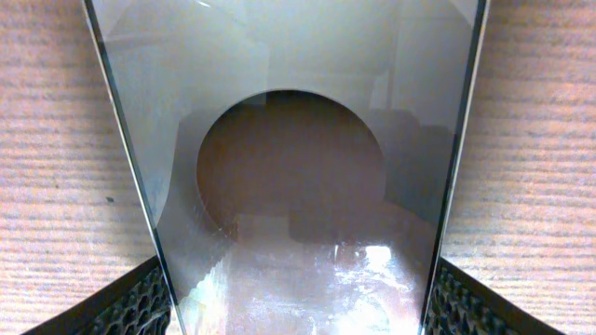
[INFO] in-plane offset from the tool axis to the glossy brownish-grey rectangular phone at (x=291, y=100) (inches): left by 0.1 and up by 2.2
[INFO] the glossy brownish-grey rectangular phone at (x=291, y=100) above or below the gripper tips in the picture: above
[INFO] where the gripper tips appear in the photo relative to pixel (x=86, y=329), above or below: above
